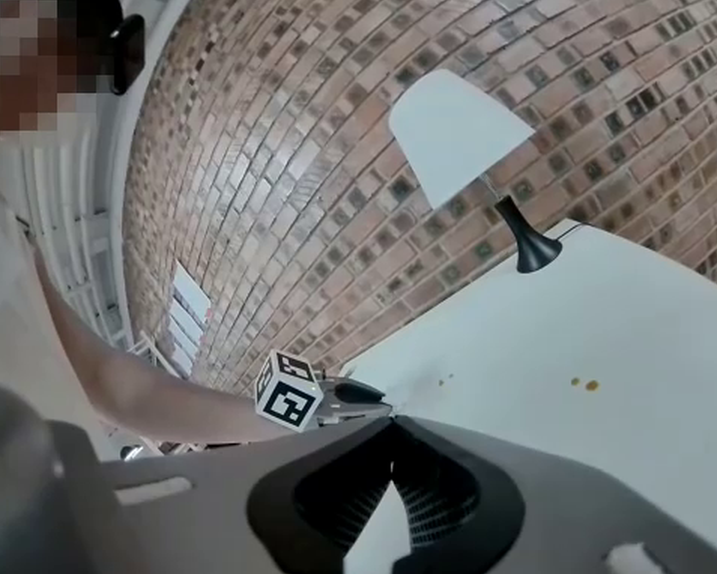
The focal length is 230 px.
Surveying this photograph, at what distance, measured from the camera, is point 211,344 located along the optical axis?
4.011 feet

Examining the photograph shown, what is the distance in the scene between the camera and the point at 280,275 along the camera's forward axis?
77.7cm

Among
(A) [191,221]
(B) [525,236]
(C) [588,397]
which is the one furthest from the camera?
(A) [191,221]

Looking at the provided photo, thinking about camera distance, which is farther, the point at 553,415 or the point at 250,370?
the point at 250,370

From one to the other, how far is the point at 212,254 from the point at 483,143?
1003mm

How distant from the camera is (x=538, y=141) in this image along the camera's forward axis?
34.9cm

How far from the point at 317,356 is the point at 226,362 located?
75.0cm

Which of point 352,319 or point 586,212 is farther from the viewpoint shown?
point 352,319

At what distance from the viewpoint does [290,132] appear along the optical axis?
565mm

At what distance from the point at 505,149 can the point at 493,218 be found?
25.0 centimetres

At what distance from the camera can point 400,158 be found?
0.489m

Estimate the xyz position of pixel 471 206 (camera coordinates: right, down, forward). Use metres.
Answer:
(0.252, -0.189, 0.465)

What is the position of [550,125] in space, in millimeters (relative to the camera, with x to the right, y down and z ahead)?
(388, -357, 323)

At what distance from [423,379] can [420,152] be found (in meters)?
0.372

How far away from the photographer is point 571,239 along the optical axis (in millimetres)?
299

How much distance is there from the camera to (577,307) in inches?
7.69

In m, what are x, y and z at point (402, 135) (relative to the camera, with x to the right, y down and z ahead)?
(0.065, -0.250, 0.334)

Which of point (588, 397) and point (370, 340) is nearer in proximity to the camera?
point (588, 397)

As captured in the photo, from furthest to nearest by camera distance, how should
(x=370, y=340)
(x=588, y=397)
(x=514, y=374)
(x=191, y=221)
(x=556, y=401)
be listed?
1. (x=191, y=221)
2. (x=370, y=340)
3. (x=514, y=374)
4. (x=556, y=401)
5. (x=588, y=397)

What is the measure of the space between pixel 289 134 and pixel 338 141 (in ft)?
0.520

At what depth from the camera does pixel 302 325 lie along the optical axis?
830mm

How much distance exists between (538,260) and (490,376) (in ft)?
0.784

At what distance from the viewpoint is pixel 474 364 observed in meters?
0.279
